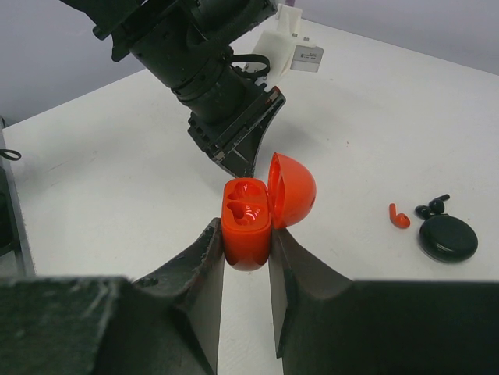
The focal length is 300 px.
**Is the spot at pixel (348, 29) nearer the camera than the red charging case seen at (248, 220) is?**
no

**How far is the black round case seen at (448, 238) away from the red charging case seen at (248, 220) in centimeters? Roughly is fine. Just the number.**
25

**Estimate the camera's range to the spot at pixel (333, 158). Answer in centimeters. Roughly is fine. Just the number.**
40

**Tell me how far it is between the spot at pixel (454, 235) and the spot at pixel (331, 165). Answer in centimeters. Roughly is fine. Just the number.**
16

